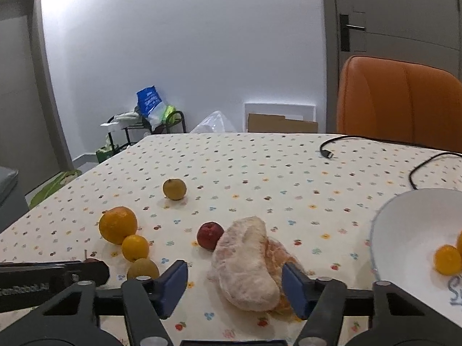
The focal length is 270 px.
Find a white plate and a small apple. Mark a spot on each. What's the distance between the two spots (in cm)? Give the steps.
White plate: pixel (418, 221), depth ≈ 20.7 cm
Small apple: pixel (211, 231), depth ≈ 23.6 cm
Gap across the image ≈ 18.9 cm
Depth gap = 23.6 − 20.7 = 2.9 cm
Total distance = √(gap across the image² + depth gap²) = √(18.9² + 2.9²) = 19.1 cm
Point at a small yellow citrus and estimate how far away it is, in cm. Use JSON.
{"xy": [446, 259], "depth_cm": 16.3}
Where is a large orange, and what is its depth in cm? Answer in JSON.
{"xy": [118, 223], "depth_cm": 24.2}
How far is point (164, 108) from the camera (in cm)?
182.7
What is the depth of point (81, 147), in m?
2.511
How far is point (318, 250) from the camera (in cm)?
22.2
